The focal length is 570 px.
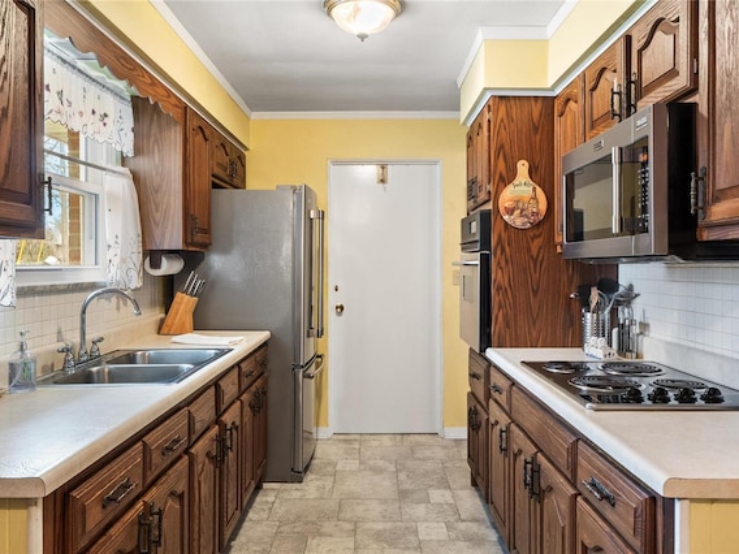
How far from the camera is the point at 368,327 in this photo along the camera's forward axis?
4.29 m

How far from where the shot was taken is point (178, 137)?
2.86 metres

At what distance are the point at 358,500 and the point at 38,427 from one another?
206 centimetres

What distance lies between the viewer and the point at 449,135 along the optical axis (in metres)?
4.22

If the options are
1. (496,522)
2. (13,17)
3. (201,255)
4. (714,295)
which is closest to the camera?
(13,17)

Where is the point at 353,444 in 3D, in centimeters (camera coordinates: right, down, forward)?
(-12, 119, 408)

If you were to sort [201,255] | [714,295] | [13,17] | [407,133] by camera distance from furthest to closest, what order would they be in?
[407,133]
[201,255]
[714,295]
[13,17]

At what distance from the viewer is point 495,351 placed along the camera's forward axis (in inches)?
103

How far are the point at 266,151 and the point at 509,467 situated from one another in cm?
288

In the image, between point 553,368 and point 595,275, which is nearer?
point 553,368

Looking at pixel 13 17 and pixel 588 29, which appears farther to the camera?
pixel 588 29

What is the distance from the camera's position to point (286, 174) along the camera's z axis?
4.23 meters

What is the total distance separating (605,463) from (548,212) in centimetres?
162

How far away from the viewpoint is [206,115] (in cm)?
320

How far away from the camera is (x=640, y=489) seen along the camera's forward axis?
119 centimetres

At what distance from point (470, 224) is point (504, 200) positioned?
0.33m

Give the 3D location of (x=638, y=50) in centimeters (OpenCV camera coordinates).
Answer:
(89, -75, 190)

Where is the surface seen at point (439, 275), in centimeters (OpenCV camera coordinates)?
(51, -1, 422)

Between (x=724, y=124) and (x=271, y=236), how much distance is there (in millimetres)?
2374

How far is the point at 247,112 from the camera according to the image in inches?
162

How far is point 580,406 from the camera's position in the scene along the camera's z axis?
1599 millimetres

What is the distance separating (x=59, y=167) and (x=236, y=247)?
3.56 feet

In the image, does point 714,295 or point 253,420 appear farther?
point 253,420
